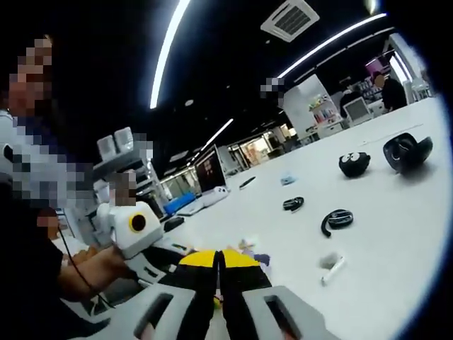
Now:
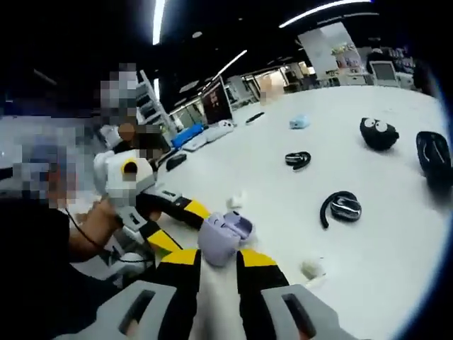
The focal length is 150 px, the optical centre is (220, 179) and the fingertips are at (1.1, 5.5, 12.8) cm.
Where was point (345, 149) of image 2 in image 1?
[330, 186]
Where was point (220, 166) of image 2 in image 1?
[223, 222]
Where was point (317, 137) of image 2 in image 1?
[306, 185]
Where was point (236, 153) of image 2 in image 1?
[236, 211]
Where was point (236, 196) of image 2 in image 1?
[247, 238]
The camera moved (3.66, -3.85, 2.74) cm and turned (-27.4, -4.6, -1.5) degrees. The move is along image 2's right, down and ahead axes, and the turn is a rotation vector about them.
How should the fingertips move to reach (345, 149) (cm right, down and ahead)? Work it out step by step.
Same point in image 1: (330, 186)
Lens distortion: too large to triangulate
Estimated depth ~ 16.6 cm
Right of the camera ~ 18.9 cm
Down from the camera ~ -4.6 cm
From the fingertips = (right, down, depth) - fingertips = (18.9, -4.6, 16.6) - (1.1, 5.5, 12.8) = (17.8, -10.1, 3.8) cm
If I closed now, would that point be between the fingertips? no
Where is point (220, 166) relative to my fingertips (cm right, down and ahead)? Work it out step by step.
Same point in image 1: (223, 222)
Lens distortion: too large to triangulate
Estimated depth ~ 34.1 cm
Right of the camera = (x - centre x) * depth / focal length = (220 - 220) * 34.1 / 150 = 0.0 cm
Down from the camera = (y - centre y) * depth / focal length = (166 - 179) * 34.1 / 150 = -3.0 cm
From the fingertips = (right, down, depth) - fingertips = (0.0, -3.0, 34.1) - (1.1, 5.5, 12.8) = (-1.1, -8.5, 21.3) cm
If I closed now, would that point be between the fingertips? no
